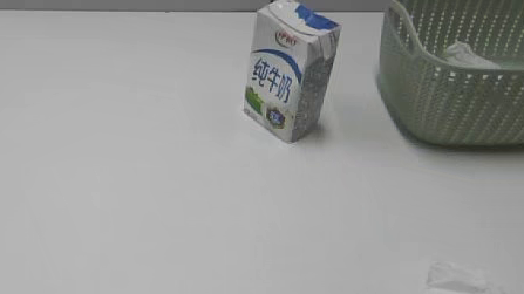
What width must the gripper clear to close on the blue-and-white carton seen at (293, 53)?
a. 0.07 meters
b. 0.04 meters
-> a. 0.07 meters
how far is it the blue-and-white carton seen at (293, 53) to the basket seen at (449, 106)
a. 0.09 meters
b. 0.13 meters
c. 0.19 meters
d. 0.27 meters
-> b. 0.13 meters
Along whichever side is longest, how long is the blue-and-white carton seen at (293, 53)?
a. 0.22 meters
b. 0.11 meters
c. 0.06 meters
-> b. 0.11 meters
